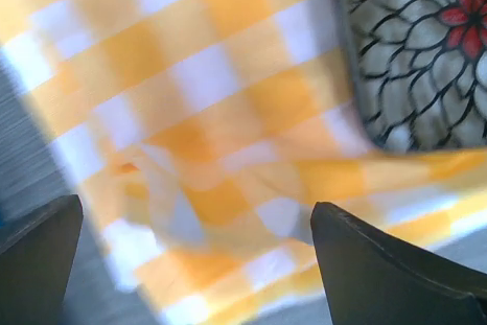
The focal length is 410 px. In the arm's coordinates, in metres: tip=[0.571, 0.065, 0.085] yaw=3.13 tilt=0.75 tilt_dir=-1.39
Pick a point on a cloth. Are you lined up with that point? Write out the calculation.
Cloth: pixel (165, 42)
Spot straight below the gripper: (211, 187)
Offset right in the image ≈ -0.021 m
Offset up in the image ≈ 0.066 m
Image right, in the arm's axes = (cos(yaw), sin(yaw)) = (cos(3.13), sin(3.13)) = (-1.000, 0.012)
Image up, in the arm's axes = (-sin(yaw), cos(yaw)) = (-0.012, -1.000)
Move = offset right · image right + offset up · image up = -0.021 · (-1.000, 0.012) + 0.066 · (-0.012, -1.000) = (0.020, -0.066) m
Goal = tip + move = (0.571, 0.065) + (0.020, -0.066) = (0.591, -0.001) m
Length of the move = √(0.020² + (-0.066)²) = 0.069 m
Lined up (within 0.02 m)? 0.069 ≥ 0.02, so no
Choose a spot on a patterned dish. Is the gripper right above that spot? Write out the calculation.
Patterned dish: pixel (442, 68)
Spot straight below the gripper: (211, 187)
Offset right in the image ≈ 0.092 m
Offset up in the image ≈ 0.053 m
Image right, in the arm's axes = (cos(yaw), sin(yaw)) = (cos(3.13), sin(3.13)) = (-1.000, 0.012)
Image up, in the arm's axes = (-sin(yaw), cos(yaw)) = (-0.012, -1.000)
Move = offset right · image right + offset up · image up = 0.092 · (-1.000, 0.012) + 0.053 · (-0.012, -1.000) = (-0.093, -0.052) m
Goal = tip + move = (0.571, 0.065) + (-0.093, -0.052) = (0.478, 0.013) m
Length of the move = √((-0.093)² + (-0.052)²) = 0.107 m
Lined up (within 0.02 m)? 0.107 ≥ 0.02, so no
